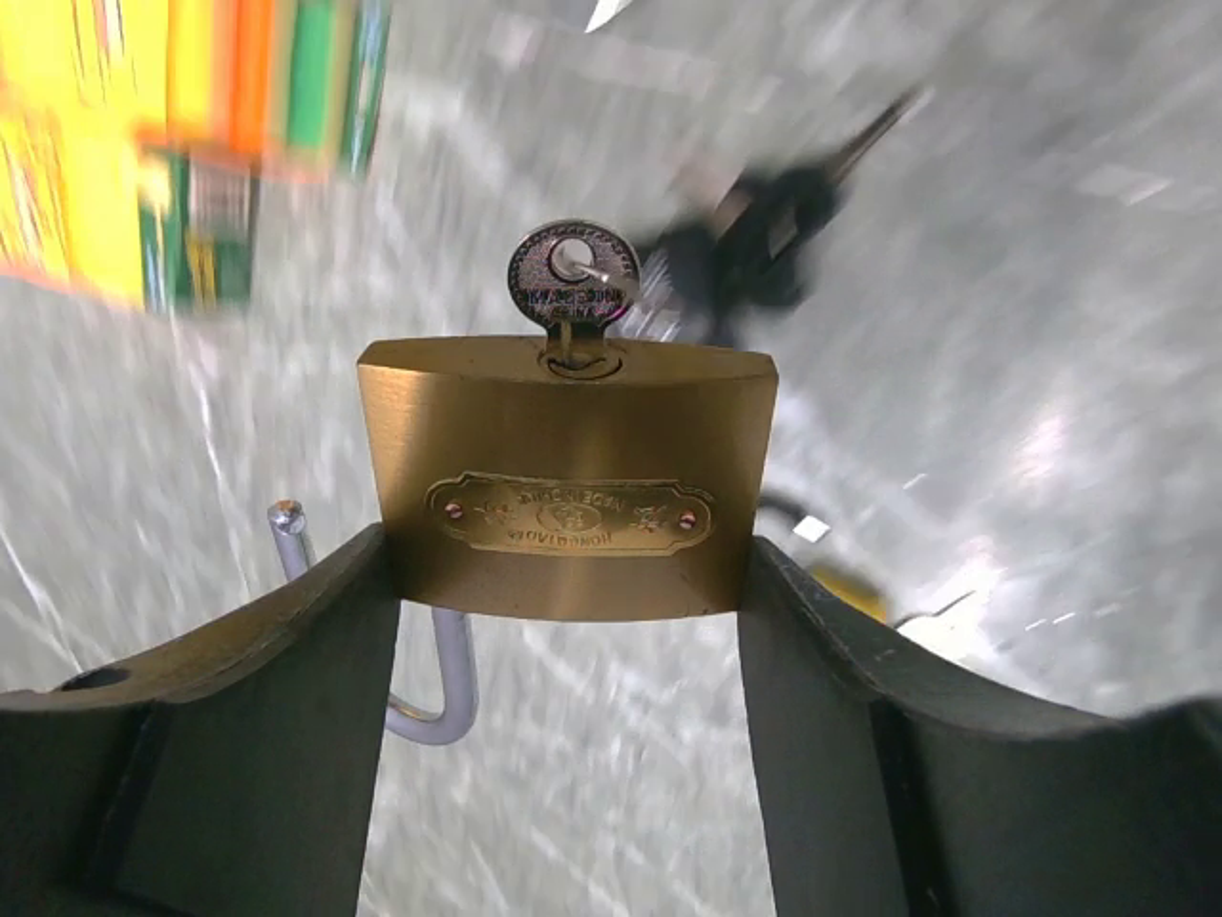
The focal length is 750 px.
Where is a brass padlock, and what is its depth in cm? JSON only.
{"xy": [569, 472], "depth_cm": 12.2}
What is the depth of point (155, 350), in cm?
39.6
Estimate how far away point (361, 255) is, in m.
0.349
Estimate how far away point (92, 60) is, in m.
0.287
